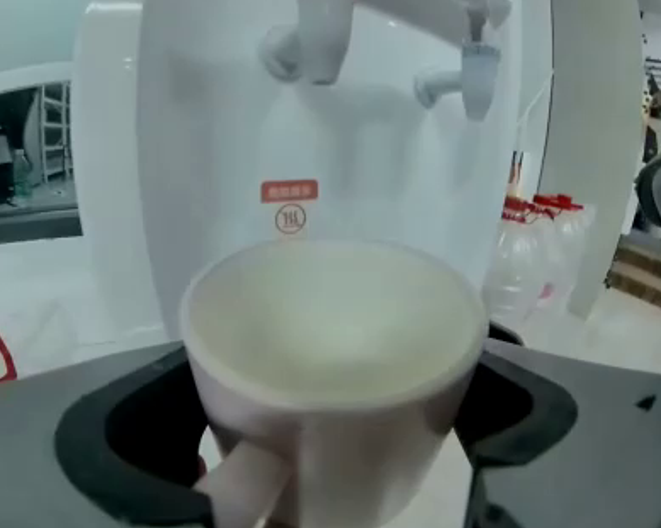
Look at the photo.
Find the difference in distance from the camera, the point at (400, 170) versus the point at (364, 126). Report lengths in meters. A rough figure will do. Leave out the unit.
Answer:
0.03
In this photo, does the point at (478, 106) lie less than 0.073 m from the point the shot was taken from? Write 1 for yes and 0 for no.
Answer:
0
The point at (541, 174) is how far from the camera (meters)? A rough figure will do. Leave out the unit.
Answer:
0.95
Estimate the real-world distance between the point at (429, 196) and the point at (245, 55). Report lengths in meters. A rough figure will do. Leave out the unit.
Answer:
0.16
